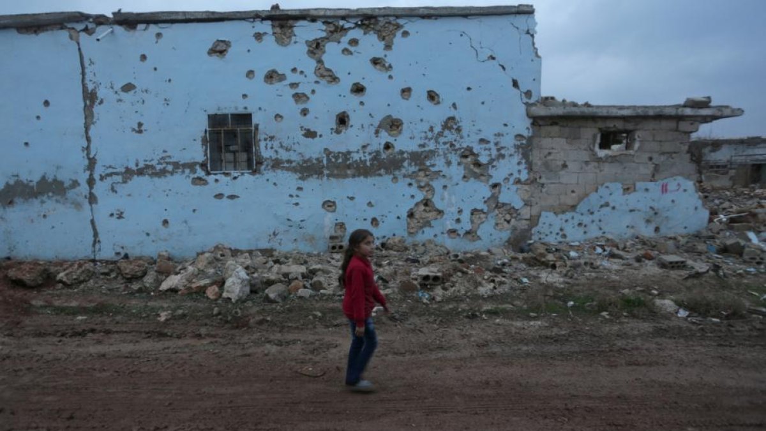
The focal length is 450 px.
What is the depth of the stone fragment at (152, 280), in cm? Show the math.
Endpoints: (157, 272), (145, 289)
Physical size ≈ 30.0 cm
Size in pixels = √((157 - 145)² + (289 - 272)²) = 21 px
Depth = focal length × physical size / size in pixels = 450 × 30.0 / 21 = 642.9 cm
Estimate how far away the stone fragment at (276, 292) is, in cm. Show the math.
Endpoints: (264, 293), (289, 292)
Physical size ≈ 32.2 cm
Size in pixels = √((289 - 264)² + (293 - 292)²) = 25 px
Depth = focal length × physical size / size in pixels = 450 × 32.2 / 25 = 579.6 cm
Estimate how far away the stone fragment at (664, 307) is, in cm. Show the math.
Endpoints: (653, 303), (679, 308)
Physical size ≈ 31.3 cm
Size in pixels = √((679 - 653)² + (308 - 303)²) = 26 px
Depth = focal length × physical size / size in pixels = 450 × 31.3 / 26 = 541.7 cm
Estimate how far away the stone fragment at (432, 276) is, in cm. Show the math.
Endpoints: (416, 276), (444, 276)
Physical size ≈ 36.7 cm
Size in pixels = 444 - 416 = 28 px
Depth = focal length × physical size / size in pixels = 450 × 36.7 / 28 = 589.8 cm
